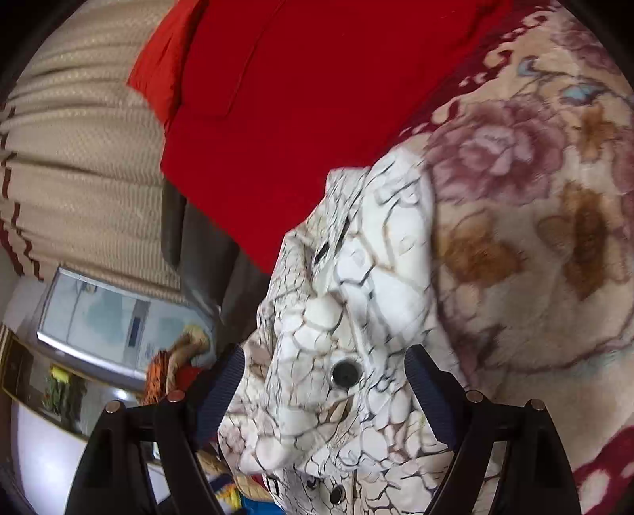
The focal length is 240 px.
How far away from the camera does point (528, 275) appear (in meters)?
0.10

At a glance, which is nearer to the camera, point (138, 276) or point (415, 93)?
point (415, 93)

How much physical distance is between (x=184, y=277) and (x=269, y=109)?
754 millimetres

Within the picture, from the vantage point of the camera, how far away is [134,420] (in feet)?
0.18

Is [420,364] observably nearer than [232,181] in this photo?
Yes

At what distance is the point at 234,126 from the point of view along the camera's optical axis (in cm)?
40.6

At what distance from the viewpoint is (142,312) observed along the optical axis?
1084mm

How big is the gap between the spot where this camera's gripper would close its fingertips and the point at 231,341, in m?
0.88

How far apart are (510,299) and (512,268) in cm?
1.8

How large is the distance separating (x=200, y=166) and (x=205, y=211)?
4.68 inches

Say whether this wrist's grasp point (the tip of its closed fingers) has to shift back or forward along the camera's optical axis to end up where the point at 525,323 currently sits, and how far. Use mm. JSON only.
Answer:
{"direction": "back", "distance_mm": 38}

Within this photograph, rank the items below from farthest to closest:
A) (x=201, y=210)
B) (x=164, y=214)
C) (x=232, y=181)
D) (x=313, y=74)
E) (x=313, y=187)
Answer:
(x=164, y=214) → (x=201, y=210) → (x=232, y=181) → (x=313, y=187) → (x=313, y=74)

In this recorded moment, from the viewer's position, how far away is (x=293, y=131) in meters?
0.36

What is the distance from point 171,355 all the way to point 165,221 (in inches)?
20.14

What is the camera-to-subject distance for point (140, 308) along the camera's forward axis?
1.09 meters

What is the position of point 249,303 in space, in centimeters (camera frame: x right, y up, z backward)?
(-20.7, -7.2, -68.2)

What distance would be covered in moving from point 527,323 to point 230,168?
1.801ft

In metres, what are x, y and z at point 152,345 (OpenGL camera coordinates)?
(-0.909, -0.360, -1.045)

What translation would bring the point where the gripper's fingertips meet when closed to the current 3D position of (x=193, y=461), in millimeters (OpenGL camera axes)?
(-36, -13, 84)

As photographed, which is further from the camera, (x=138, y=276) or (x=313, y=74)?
(x=138, y=276)

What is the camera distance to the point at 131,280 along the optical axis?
1.10m

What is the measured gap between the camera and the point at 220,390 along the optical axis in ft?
0.28

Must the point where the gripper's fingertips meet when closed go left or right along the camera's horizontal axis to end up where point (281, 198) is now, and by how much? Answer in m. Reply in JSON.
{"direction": "left", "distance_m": 0.078}

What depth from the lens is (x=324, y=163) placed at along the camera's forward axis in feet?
1.21

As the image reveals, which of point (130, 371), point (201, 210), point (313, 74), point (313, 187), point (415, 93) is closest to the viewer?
point (415, 93)

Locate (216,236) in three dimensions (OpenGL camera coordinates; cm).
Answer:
(-28.6, 11.7, -61.9)

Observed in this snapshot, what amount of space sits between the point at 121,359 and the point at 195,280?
2.381ft
